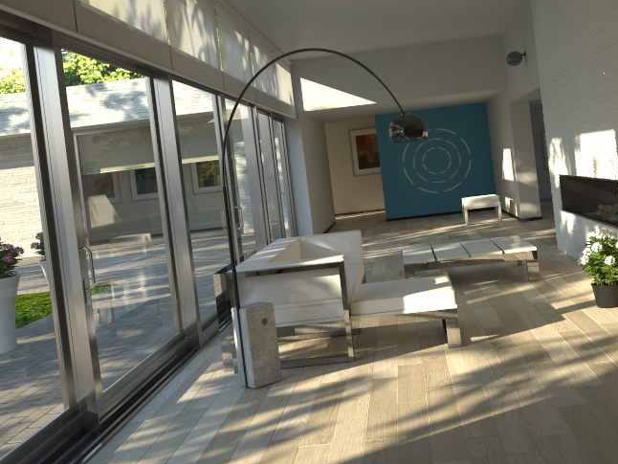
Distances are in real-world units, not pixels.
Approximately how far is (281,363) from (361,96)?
887 centimetres

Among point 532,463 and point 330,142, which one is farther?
point 330,142

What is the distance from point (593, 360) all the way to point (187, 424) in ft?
7.39

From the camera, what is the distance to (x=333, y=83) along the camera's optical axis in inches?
543

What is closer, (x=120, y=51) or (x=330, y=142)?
(x=120, y=51)

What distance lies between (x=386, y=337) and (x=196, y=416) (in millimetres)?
1824

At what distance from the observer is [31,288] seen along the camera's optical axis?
4.27 meters

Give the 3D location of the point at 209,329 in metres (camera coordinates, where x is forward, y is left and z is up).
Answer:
(6.78, 0.78, -0.76)

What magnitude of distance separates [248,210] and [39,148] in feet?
15.6

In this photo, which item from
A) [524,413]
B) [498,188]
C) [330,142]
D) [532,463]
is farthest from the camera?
[330,142]

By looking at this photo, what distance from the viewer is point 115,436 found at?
177 inches

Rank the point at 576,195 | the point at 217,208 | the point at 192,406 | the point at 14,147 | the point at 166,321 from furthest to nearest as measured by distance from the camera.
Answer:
the point at 576,195
the point at 217,208
the point at 166,321
the point at 192,406
the point at 14,147

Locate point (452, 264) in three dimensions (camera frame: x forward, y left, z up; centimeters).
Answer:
(772, -131, -30)

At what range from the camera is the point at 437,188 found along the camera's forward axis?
17153mm

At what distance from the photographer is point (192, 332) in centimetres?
646

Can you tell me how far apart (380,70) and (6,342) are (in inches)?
414

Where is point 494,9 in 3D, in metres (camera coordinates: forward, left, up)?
(10.77, -2.41, 2.90)

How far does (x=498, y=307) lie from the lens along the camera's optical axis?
662cm

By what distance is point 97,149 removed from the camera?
5085 mm

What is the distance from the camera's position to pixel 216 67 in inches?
313

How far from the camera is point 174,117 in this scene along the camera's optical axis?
251 inches

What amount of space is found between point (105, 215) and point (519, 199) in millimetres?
9702

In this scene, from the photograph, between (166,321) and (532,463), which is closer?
(532,463)
